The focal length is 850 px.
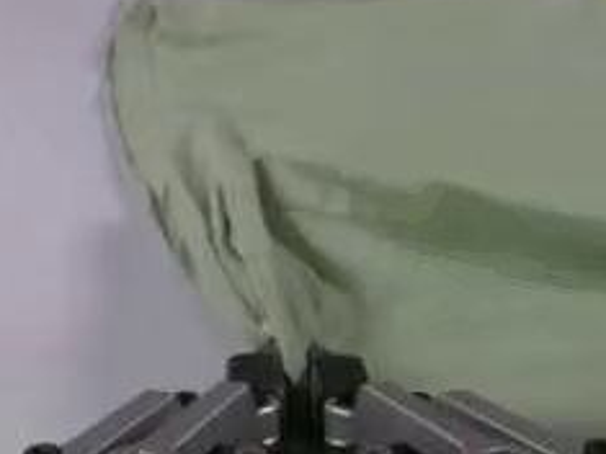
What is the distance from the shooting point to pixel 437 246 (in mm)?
297

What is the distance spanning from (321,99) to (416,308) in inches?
5.25

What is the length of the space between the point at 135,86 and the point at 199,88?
3.0 cm

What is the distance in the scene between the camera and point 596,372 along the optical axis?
10.53 inches

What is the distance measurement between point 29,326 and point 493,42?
27.1 centimetres

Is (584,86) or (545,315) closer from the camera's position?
(545,315)

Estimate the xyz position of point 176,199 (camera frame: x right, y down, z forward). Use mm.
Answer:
(-46, -10, 308)

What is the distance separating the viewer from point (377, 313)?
275 millimetres

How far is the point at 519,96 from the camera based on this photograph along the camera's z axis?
1.271 ft

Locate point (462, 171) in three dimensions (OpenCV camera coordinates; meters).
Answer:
(0.061, -0.022, 0.334)

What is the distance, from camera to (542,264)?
0.975ft

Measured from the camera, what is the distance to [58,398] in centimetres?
24.7

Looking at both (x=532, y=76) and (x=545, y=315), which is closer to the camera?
(x=545, y=315)

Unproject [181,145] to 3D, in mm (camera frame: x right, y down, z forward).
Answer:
(-49, -33, 337)

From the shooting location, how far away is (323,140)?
1.151 feet

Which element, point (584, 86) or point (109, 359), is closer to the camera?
point (109, 359)

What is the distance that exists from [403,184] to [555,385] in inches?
3.55

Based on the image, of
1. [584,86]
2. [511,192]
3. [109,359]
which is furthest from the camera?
[584,86]

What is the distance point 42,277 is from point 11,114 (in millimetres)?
116

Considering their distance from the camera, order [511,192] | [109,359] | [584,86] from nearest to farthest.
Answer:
[109,359], [511,192], [584,86]

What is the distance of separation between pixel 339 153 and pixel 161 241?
8.3cm

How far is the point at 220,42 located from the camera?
41.9 cm

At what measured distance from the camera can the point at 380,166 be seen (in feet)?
1.089
